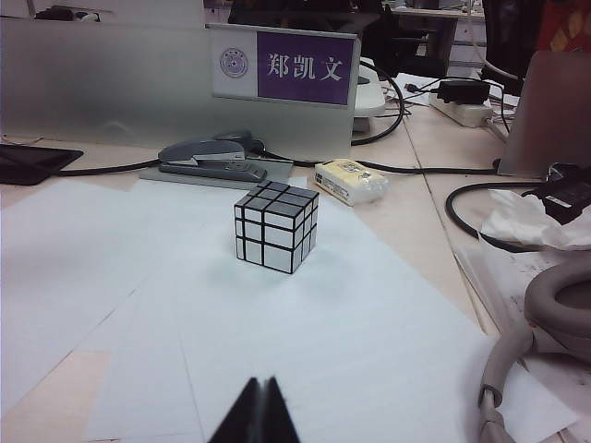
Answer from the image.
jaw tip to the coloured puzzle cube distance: 258 millimeters
